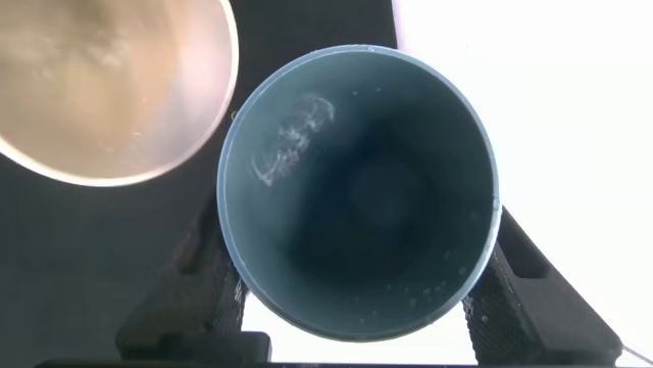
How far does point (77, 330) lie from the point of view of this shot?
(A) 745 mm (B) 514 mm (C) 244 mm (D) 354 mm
(C) 244 mm
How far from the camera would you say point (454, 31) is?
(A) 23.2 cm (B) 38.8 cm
(B) 38.8 cm
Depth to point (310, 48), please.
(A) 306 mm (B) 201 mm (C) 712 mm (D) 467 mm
(A) 306 mm
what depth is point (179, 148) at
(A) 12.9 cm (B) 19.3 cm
(A) 12.9 cm
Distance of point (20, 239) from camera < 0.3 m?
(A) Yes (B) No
(A) Yes
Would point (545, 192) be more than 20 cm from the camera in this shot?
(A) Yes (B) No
(A) Yes
